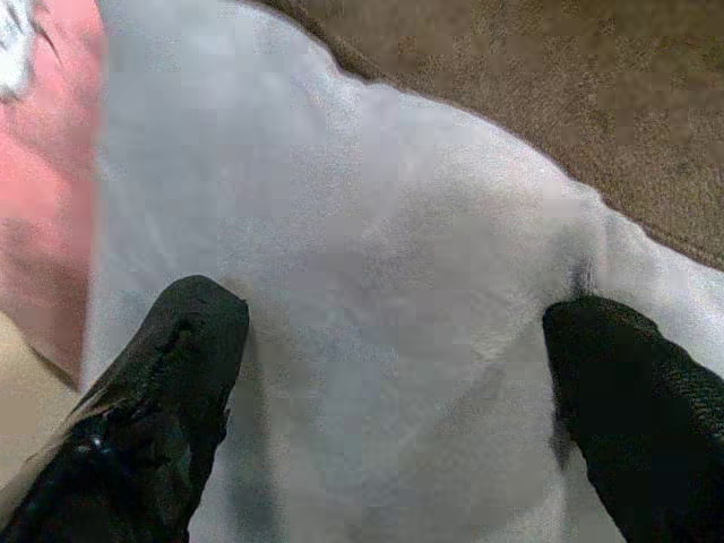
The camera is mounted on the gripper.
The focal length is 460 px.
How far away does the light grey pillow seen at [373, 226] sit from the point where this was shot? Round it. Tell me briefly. It's 10 cm away.
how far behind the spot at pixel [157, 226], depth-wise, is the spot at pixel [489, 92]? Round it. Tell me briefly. By about 4 cm.
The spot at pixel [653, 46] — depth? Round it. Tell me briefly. The camera is 16 cm from the spot at pixel [653, 46].
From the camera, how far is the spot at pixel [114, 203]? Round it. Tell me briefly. Depth: 13 cm.
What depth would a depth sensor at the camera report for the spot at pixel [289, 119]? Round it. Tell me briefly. 12 cm or so.
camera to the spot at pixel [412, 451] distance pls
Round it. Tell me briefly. Somewhere near 10 cm.
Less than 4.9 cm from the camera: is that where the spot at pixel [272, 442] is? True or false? False
